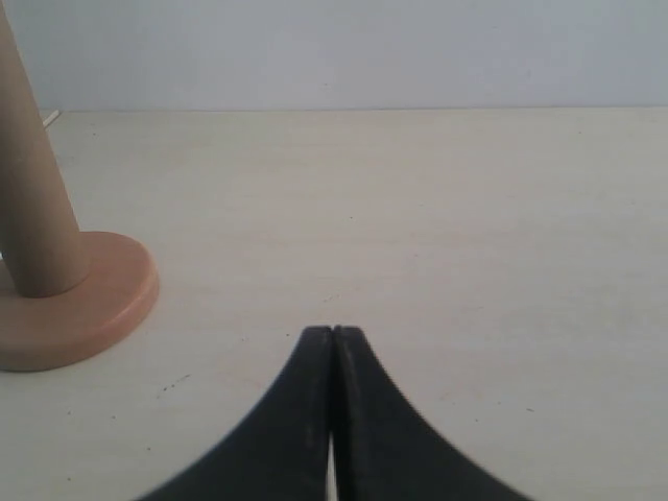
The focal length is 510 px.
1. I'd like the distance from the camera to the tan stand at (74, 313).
About 34.6 cm.
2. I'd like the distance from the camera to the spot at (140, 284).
About 37.1 cm.
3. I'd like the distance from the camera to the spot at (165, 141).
About 60.7 cm.
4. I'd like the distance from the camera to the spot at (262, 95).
About 66.0 cm.
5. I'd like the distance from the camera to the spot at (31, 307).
About 35.1 cm.
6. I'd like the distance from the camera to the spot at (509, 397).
About 31.2 cm.
